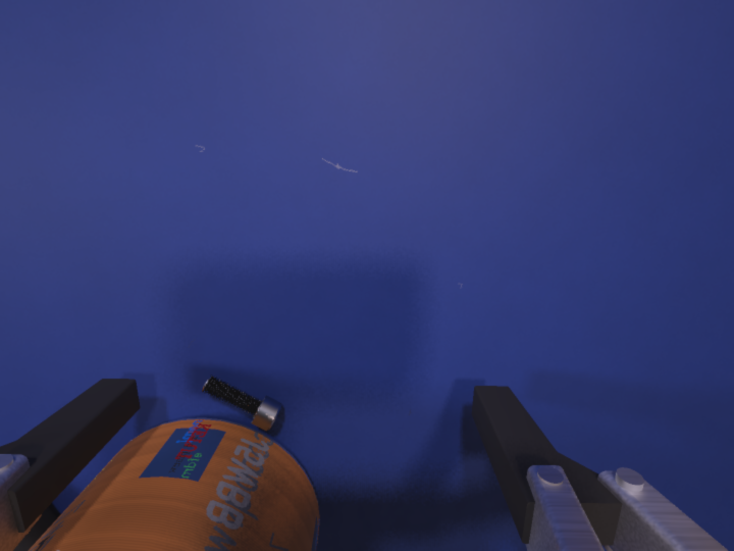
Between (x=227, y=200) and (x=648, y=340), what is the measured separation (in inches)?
5.33

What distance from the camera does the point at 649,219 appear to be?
11.9cm

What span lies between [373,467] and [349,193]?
9.2 centimetres

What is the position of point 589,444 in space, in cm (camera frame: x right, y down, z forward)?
(7.4, 5.6, 13.6)

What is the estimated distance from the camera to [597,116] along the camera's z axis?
112 millimetres

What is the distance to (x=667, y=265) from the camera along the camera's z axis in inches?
4.80

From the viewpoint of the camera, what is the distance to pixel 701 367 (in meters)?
0.130

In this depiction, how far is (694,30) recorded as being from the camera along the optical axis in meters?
0.107

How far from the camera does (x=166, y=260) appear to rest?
4.80 inches

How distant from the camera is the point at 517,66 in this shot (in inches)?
4.31

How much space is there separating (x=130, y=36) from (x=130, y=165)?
3.3cm

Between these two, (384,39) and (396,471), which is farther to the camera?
(396,471)

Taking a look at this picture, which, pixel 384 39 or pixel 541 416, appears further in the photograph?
pixel 541 416

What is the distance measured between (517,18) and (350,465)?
14.3cm

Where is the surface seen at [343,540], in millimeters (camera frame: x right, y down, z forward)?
(-9, 94, 145)

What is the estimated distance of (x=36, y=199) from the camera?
11.8cm
